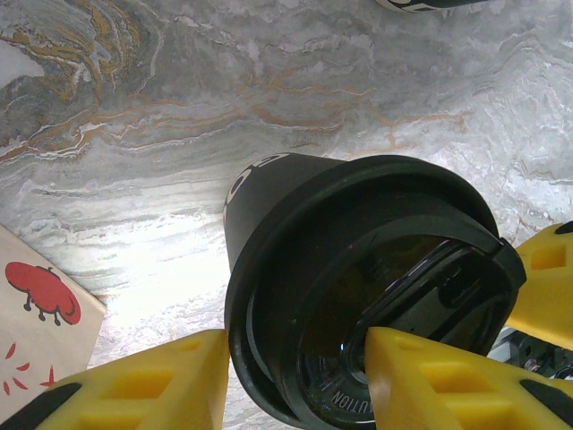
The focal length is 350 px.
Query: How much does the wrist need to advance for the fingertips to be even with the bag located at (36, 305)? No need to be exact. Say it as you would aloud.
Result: four centimetres
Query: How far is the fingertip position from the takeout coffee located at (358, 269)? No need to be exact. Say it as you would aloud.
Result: three centimetres
